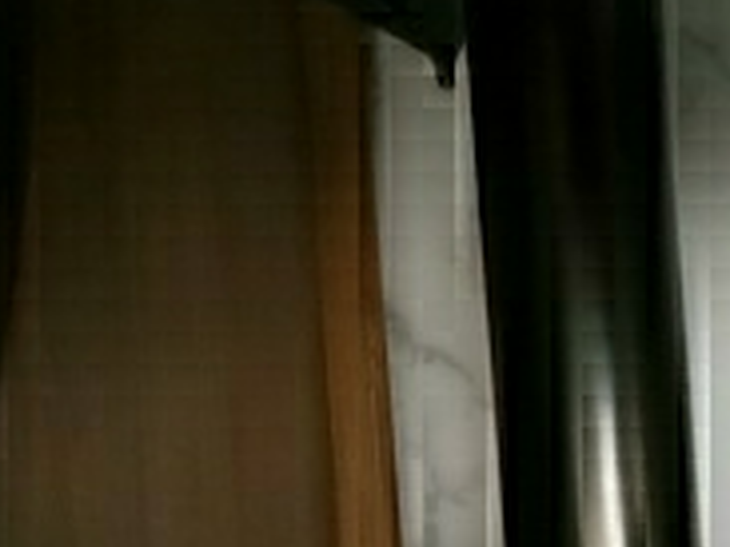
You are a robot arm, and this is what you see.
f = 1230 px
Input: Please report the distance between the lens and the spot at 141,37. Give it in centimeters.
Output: 14.4 cm.
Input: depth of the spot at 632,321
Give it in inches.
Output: 4.9 in.
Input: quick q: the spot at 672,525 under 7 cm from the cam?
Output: No.
